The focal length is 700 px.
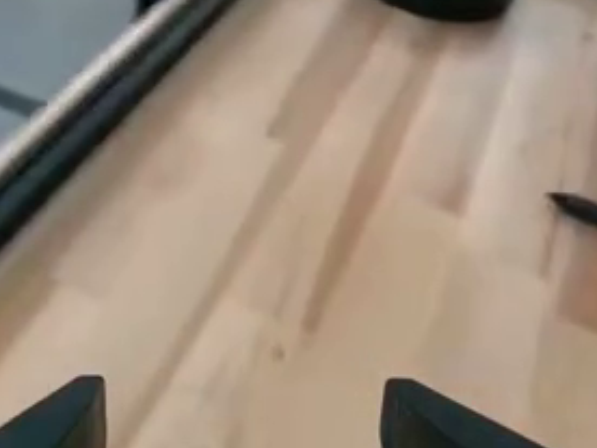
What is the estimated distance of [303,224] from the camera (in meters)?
0.349

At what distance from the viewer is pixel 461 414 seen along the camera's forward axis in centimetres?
9.2

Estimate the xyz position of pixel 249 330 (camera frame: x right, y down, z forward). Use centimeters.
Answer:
(-2.1, 4.5, 29.5)

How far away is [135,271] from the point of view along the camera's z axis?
30.3 centimetres

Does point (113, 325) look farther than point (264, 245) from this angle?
No

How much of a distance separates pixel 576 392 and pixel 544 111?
21.3cm

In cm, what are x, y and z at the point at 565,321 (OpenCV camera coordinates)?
(12.0, 4.5, 33.8)

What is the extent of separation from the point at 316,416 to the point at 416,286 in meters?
0.090

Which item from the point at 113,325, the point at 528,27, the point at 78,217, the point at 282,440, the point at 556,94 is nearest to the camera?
the point at 282,440

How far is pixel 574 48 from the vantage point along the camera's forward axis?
0.536m

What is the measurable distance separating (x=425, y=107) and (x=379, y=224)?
0.380ft

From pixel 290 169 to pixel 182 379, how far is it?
0.146 meters

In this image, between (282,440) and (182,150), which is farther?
(182,150)

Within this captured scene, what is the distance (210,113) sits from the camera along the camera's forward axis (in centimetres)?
39.8

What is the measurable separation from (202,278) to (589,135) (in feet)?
0.892

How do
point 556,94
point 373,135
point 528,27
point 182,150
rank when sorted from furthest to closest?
point 528,27 > point 556,94 > point 373,135 > point 182,150

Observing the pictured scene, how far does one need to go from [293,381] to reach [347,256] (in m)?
0.079

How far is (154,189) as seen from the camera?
345 mm

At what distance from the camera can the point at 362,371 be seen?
0.960 feet

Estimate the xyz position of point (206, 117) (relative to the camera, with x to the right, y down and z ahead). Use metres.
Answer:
(-0.052, -0.059, 0.394)

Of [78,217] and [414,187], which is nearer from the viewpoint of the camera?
[78,217]

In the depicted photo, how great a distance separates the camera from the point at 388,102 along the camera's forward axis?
0.440 meters

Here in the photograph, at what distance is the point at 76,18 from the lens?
7.059ft
